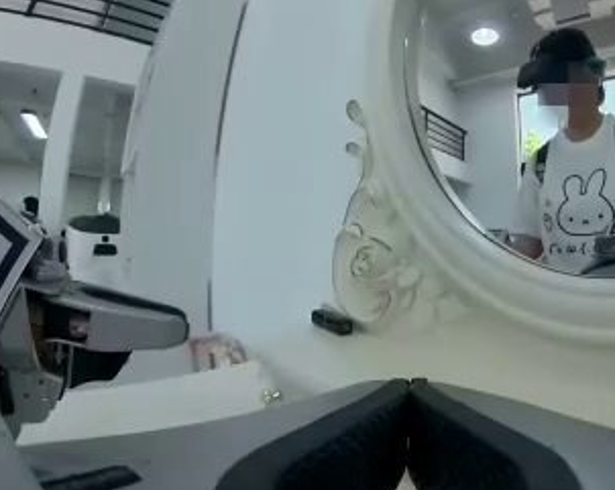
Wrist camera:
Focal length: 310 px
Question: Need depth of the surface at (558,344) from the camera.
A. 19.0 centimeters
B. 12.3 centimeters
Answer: A. 19.0 centimeters

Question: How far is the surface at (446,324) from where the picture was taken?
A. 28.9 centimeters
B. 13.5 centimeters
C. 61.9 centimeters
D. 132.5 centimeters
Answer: A. 28.9 centimeters

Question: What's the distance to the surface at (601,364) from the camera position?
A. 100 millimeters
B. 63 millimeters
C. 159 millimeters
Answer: C. 159 millimeters

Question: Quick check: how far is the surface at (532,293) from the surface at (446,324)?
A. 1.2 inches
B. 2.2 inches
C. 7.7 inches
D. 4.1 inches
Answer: D. 4.1 inches

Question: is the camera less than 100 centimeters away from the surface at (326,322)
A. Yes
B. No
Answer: A. Yes

